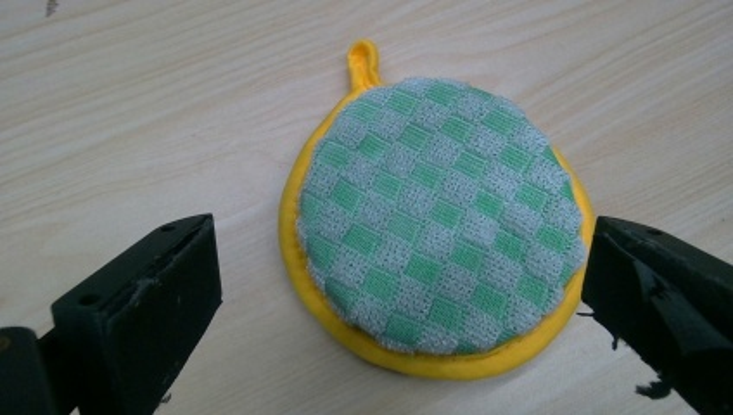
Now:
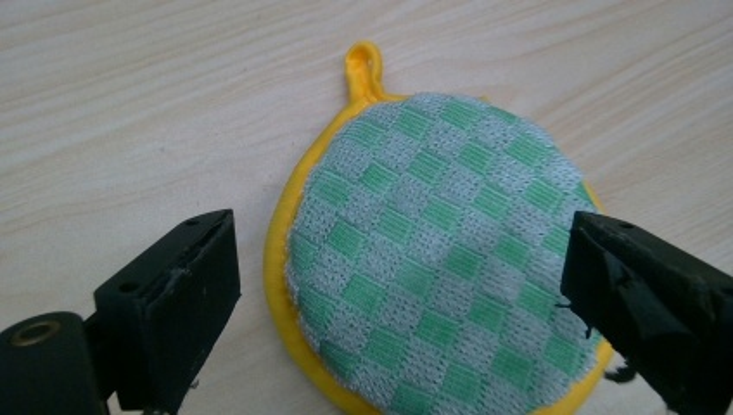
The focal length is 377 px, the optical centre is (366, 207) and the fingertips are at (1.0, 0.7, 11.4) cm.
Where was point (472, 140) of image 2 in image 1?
[453, 115]
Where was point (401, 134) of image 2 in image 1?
[393, 110]
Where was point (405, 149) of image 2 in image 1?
[396, 122]
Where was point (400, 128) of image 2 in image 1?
[391, 106]
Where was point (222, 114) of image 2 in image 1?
[243, 105]
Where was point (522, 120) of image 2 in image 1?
[497, 97]
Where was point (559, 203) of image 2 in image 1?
[529, 164]
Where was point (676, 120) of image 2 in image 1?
[646, 99]
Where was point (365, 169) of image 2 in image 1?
[362, 138]
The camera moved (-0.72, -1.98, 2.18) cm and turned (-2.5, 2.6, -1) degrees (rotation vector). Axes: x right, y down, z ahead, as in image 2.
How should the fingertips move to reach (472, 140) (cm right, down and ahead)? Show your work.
In image 1: (453, 115)
Lens distortion: small
Corrected for the turn = (453, 115) rotated by (2.5, -2.6, 1) degrees = (438, 100)
Parallax in y = 100 − 140 = -40 px
Pixels from centre = 100 − 207 = -107 px
Depth = (focal length × move down − pixels from centre × move ahead) ÷ parallax = (377 × (-1.98) − (-107) × 2.18) ÷ (-40) = (-746.46 − (-233.26)) ÷ (-40) = -513.2 ÷ (-40) = 12.8 cm
Right of the camera = (x − centre x) × depth ÷ focal length = (472 − 366) × 12.8 ÷ 377 = 3.6 cm
Down from the camera = (y − centre y) × depth ÷ focal length = (140 − 207) × 12.8 ÷ 377 = -2.3 cm
From the fingertips = (right, down, depth) − fingertips = (3.6, -2.3, 12.8) − (1.0, 0.7, 11.4) = (2.6, -3.0, 1.4) cm
Between the fingers? no
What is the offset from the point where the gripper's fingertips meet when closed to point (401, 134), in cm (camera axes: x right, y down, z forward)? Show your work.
In image 1: (393, 110)
Lens distortion: small
Corrected for the turn = (393, 110) rotated by (2.5, -2.6, 1) degrees = (378, 93)
Parallax in y = 93 − 134 = -41 px
Pixels from centre = 93 − 207 = -114 px
Depth = (focal length × move down − pixels from centre × move ahead) ÷ parallax = (377 × (-1.98) − (-114) × 2.18) ÷ (-41) = (-746.46 − (-248.52)) ÷ (-41) = -497.94 ÷ (-41) = 12.1 cm
Right of the camera = (x − centre x) × depth ÷ focal length = (401 − 366) × 12.1 ÷ 377 = 1.1 cm
Down from the camera = (y − centre y) × depth ÷ focal length = (134 − 207) × 12.1 ÷ 377 = -2.3 cm
From the fingertips = (right, down, depth) − fingertips = (1.1, -2.3, 12.1) − (1.0, 0.7, 11.4) = (0.1, -3.0, 0.7) cm
Between the fingers? no
